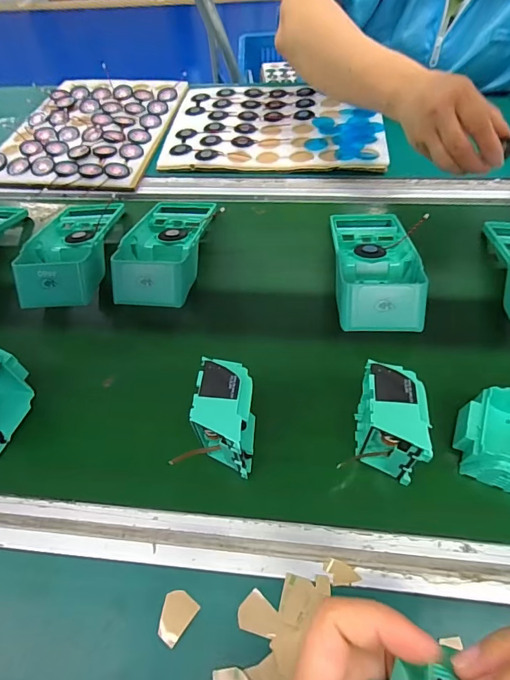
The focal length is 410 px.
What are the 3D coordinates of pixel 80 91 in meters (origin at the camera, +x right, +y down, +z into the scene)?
(-0.309, -0.442, 0.734)

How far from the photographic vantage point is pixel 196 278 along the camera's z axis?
0.471 metres

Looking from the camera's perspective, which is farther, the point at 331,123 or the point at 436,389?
the point at 331,123

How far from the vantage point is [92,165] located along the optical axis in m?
0.598

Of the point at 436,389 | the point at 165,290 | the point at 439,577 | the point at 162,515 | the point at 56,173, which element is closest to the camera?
the point at 439,577

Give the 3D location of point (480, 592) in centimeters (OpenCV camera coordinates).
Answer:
(15.6, 17.5, 28.5)

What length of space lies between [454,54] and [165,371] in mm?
639

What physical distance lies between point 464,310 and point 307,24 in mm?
407

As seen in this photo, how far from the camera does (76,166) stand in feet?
1.962

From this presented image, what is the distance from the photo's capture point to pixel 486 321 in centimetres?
43.3

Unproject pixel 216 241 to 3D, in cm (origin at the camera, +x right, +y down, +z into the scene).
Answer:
(-4.9, -12.3, 51.4)

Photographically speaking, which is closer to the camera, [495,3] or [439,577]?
[439,577]

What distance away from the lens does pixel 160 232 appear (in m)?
0.507

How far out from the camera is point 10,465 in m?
0.372

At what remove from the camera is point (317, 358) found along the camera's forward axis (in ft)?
1.334

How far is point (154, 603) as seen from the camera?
292 mm

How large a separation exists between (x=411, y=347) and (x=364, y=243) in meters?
0.131

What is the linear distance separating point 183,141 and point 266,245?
247 mm

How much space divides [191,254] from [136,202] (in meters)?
0.185

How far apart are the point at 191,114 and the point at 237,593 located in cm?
66.7

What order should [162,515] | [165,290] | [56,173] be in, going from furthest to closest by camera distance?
[56,173]
[165,290]
[162,515]

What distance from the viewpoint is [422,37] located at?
0.607 meters

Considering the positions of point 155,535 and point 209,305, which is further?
point 209,305
